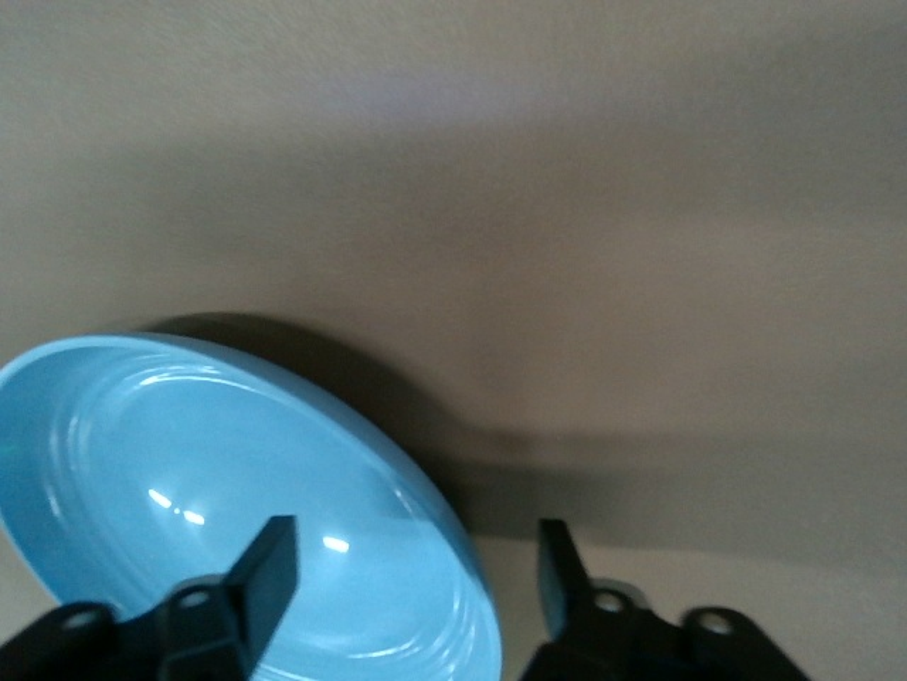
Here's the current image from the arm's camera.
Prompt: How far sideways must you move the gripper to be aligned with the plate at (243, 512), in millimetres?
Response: 69 mm left

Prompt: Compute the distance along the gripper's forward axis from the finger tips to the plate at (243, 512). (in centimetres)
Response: about 4.0 cm

